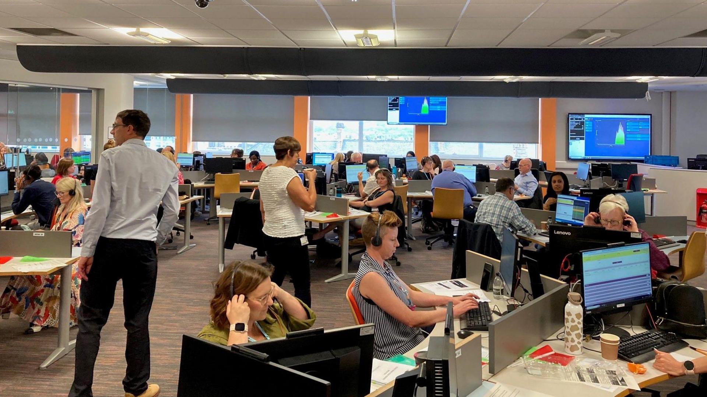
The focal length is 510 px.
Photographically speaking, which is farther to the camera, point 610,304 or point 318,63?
point 318,63

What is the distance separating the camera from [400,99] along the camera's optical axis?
13.5 m

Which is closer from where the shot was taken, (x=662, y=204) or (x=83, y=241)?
(x=83, y=241)

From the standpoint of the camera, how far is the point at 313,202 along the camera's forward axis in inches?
144

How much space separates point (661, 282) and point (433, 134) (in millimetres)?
11483

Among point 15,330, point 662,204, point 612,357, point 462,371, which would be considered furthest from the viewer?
point 662,204

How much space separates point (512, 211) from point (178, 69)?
5561 millimetres

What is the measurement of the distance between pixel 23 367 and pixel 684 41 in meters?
8.30

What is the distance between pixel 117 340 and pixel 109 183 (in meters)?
1.77

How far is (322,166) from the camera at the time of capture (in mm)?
10844

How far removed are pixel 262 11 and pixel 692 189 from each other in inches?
360

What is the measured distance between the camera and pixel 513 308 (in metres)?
2.72

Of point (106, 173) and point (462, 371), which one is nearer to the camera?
point (462, 371)

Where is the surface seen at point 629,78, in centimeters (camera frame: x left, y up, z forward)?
(-598, 260, 1100)

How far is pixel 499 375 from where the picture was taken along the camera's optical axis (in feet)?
6.60

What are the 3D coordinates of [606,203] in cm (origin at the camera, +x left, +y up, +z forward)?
(-193, -4, 386)

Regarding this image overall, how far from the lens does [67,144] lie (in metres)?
12.2

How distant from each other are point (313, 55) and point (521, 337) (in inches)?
249

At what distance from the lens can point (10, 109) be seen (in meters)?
9.45

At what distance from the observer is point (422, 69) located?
24.8 feet

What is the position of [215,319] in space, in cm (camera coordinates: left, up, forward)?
(53, -47, 195)

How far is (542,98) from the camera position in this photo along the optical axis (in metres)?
13.2

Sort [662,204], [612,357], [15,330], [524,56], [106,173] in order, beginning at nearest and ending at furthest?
[612,357], [106,173], [15,330], [524,56], [662,204]
